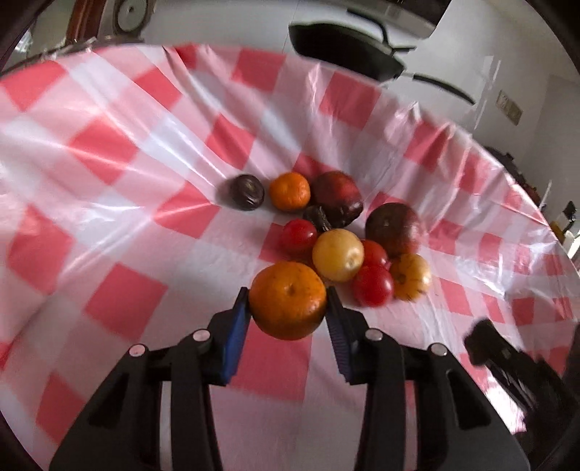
<question>Taking the red-and-white checked cloth at pixel (123, 246) as reference, does the dark brown round fruit at pixel (393, 224) lie to the right or left of it in the picture?
[A] left
[B] right</question>
<answer>B</answer>
<question>Getting the red-and-white checked cloth at pixel (123, 246) to the glossy red oval tomato at pixel (373, 288) means moving it which way on screen, right or left?
[A] left
[B] right</question>
<answer>B</answer>
<question>The dark brown round fruit at pixel (393, 224) is the target. Which way does the orange at pixel (286, 293) have to move in the image to reach it, right or left?
[A] right
[B] left</question>
<answer>A</answer>
<question>Measured from the camera, is the orange at pixel (286, 293) farther or closer than the dark brown round fruit at pixel (393, 224)?
[A] farther
[B] closer</question>
<answer>B</answer>
<question>Is the orange at pixel (286, 293) too wide to fit between gripper fingers opened all the way to 0.9 inches?
[A] No
[B] Yes</question>
<answer>B</answer>
<question>Look at the glossy red oval tomato at pixel (373, 288). Is the orange at pixel (286, 293) closer to the camera than that, or farther?
[A] closer
[B] farther</question>
<answer>A</answer>
<question>If someone dragged the orange at pixel (286, 293) to the red-and-white checked cloth at pixel (123, 246), would that drag bring the object closer to the camera or farther from it?
[A] closer
[B] farther</question>
<answer>B</answer>
